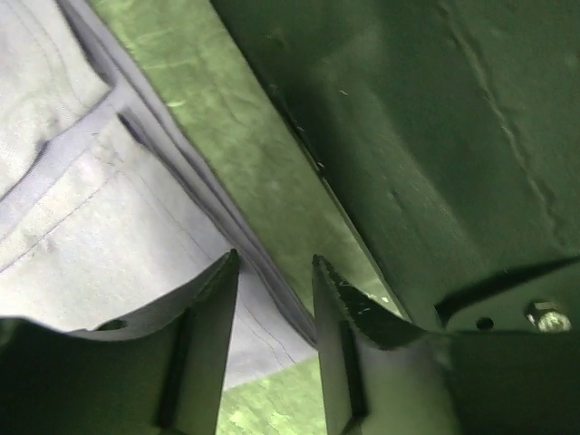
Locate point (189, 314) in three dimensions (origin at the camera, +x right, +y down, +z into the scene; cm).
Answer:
(-2.3, 2.2, 8.3)

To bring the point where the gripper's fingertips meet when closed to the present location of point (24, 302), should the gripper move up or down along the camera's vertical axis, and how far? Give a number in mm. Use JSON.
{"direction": "down", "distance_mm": 27}

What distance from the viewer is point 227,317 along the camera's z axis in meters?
0.124

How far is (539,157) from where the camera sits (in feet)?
0.396

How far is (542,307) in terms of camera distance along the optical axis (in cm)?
13.3

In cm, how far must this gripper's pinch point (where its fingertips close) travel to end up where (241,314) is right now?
3.6

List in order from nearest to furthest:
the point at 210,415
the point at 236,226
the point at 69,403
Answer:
the point at 69,403
the point at 210,415
the point at 236,226

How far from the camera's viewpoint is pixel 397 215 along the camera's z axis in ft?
0.454

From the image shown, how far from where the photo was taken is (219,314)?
0.110m

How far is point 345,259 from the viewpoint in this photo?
150 millimetres

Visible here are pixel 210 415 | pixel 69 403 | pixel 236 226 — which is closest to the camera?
pixel 69 403

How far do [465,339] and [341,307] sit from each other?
0.057 metres

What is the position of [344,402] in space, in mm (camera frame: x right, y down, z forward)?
(10, 33, 64)

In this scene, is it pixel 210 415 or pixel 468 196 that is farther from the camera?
pixel 468 196

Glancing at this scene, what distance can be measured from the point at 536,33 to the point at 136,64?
14.2cm

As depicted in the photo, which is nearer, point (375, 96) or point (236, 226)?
point (375, 96)

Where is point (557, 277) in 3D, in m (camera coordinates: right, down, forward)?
(0.099, 0.021, 0.129)

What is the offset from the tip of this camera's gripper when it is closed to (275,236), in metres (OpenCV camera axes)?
(0.000, -0.010, 0.003)

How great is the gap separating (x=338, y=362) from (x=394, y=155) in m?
0.085

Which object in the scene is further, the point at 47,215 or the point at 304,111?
the point at 47,215

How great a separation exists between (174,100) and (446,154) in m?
0.107

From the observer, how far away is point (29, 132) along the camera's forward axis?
0.516ft

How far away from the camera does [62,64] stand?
145 millimetres

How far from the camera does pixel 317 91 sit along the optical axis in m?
0.130

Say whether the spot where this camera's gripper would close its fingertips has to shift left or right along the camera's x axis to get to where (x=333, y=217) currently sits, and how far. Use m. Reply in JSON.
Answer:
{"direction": "right", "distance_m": 0.024}

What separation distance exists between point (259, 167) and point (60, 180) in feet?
0.313

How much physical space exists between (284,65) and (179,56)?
0.136 feet
